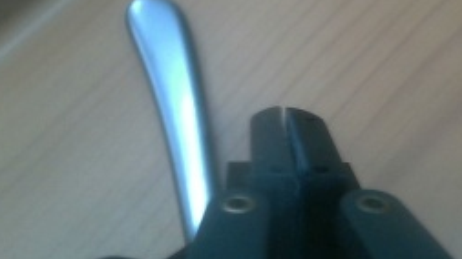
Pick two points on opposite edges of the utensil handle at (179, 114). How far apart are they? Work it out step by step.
Actual span ≈ 1.4 cm
Edges: (161, 119), (205, 107)
Span in the image = √((205 − 161)² + (119 − 107)²) = 46 px
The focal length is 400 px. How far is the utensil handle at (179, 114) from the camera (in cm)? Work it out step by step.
Depth = focal length × actual span / span in the image = 400 × 1.4 / 46 = 12.2 cm
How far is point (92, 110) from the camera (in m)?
0.119
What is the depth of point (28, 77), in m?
0.121
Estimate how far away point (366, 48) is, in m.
0.131
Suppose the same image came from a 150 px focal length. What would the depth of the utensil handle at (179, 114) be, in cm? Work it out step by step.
Depth = focal length × actual span / span in the image = 150 × 1.4 / 46 = 4.6 cm
